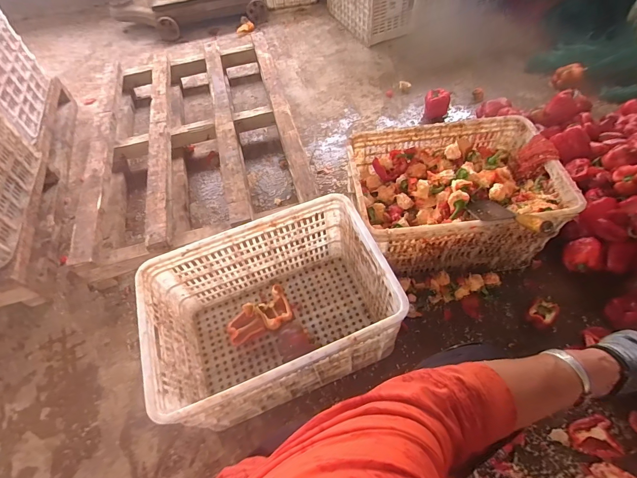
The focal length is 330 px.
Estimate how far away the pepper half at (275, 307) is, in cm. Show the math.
Edges: (272, 285), (290, 321)
True span: about 11.6 cm
Apparent span = sqrt((290 - 272)^2 + (321 - 285)^2) = 40 px
Distance from the camera = focal length * true span / apparent span = 330 * 11.6 / 40 = 95.7 cm
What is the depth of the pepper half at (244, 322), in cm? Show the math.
Edges: (227, 333), (262, 318)
True span: about 10.8 cm
Apparent span = sqrt((262 - 227)^2 + (333 - 318)^2) = 38 px
Distance from the camera = focal length * true span / apparent span = 330 * 10.8 / 38 = 93.8 cm
